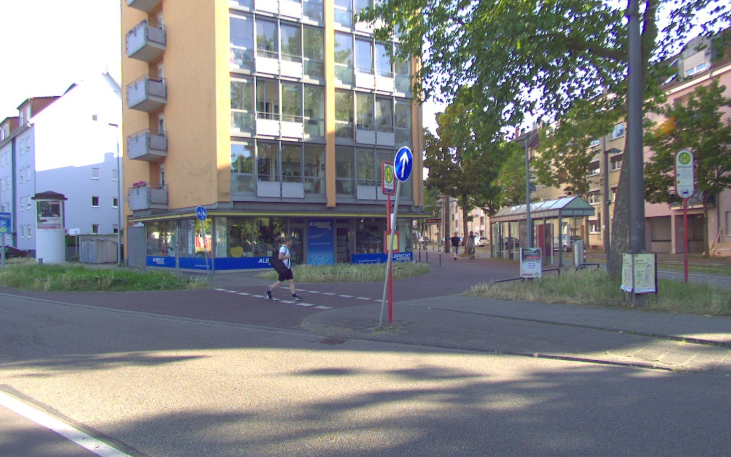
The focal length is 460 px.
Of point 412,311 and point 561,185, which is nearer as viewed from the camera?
point 412,311

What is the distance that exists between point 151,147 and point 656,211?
36.9 m

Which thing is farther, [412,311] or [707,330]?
[412,311]

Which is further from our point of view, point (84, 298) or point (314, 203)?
point (314, 203)

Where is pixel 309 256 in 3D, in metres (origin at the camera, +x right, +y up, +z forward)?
(-2.82, -1.34, 22.87)

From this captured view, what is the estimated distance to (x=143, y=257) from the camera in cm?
2560

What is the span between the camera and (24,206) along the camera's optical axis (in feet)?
144

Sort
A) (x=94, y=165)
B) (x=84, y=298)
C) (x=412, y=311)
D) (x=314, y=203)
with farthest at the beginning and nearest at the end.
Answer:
(x=94, y=165)
(x=314, y=203)
(x=84, y=298)
(x=412, y=311)

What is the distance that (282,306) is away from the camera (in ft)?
37.2

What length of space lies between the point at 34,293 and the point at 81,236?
89.9 feet

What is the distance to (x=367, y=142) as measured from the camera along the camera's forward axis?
23008mm

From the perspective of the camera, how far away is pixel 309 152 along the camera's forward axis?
75.7 feet

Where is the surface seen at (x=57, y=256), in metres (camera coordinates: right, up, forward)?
(-16.68, -1.45, 23.95)

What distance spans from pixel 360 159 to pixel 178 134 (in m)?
9.39

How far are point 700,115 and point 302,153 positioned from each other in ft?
77.9

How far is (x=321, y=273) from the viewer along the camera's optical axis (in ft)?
58.3

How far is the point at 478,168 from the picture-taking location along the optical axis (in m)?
30.8

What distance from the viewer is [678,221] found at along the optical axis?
35.6 m

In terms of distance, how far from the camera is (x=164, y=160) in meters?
23.9

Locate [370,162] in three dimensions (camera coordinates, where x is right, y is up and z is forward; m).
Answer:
(0.27, 3.47, 24.82)

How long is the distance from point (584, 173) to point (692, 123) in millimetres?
13487

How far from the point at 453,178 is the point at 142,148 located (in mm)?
19251

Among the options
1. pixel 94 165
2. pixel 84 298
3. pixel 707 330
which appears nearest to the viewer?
pixel 707 330
